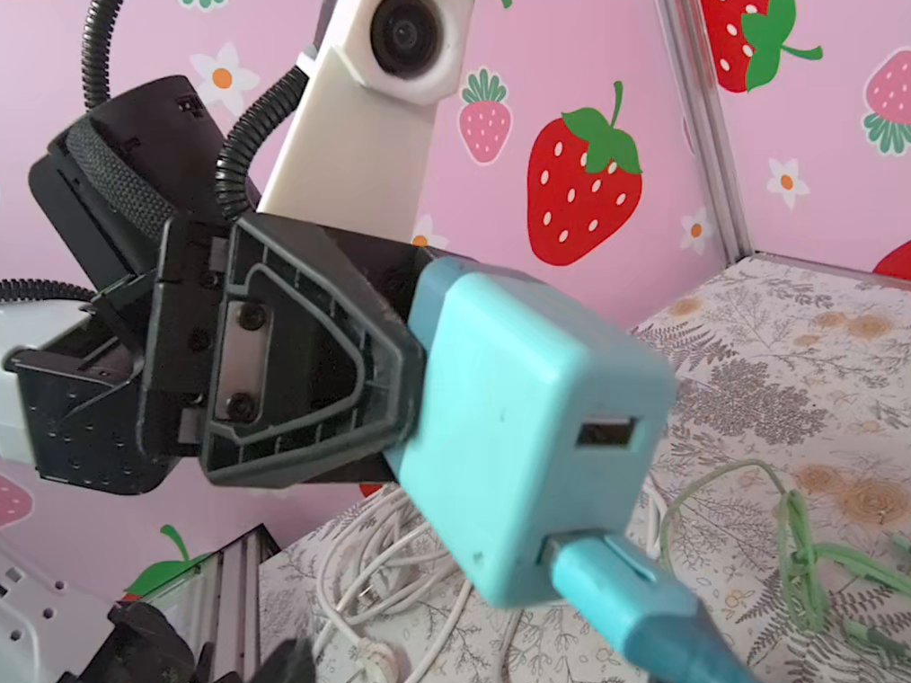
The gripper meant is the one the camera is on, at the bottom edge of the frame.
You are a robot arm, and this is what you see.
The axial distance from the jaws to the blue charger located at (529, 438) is 0.8 cm.
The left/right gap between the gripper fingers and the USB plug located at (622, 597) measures 1.9 cm right.
